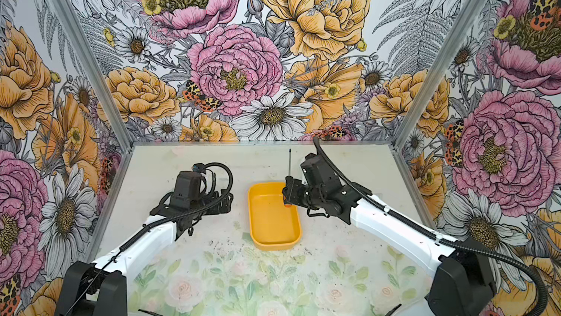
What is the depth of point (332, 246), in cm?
93.8
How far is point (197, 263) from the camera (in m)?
0.90
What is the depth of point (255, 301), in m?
0.83
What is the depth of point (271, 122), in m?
1.20
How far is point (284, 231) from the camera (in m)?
0.96
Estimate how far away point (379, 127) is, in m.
1.23
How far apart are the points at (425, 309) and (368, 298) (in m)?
0.33
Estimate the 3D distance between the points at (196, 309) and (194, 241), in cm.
21.0
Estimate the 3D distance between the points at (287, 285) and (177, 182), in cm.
46.6
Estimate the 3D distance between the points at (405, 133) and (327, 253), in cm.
65.5
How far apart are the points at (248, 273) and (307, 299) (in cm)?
19.0
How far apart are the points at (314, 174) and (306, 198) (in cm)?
8.8
